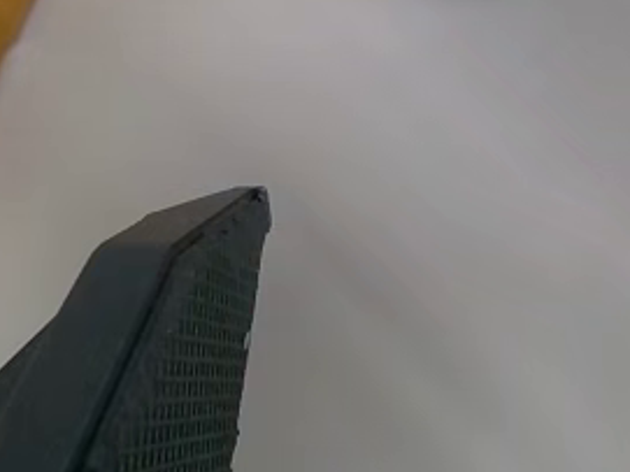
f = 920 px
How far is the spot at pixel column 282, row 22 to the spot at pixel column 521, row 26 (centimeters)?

They're about 5.3 cm apart.

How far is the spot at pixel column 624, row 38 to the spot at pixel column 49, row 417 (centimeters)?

They're about 16.6 cm apart.

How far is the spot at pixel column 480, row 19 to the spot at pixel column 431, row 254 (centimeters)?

They're about 5.9 cm apart.

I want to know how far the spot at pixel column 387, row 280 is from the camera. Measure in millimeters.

Around 175 mm.

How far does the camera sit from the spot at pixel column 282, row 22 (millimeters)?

Roughly 203 mm.

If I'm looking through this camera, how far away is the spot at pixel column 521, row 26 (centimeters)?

The depth is 19.9 cm.

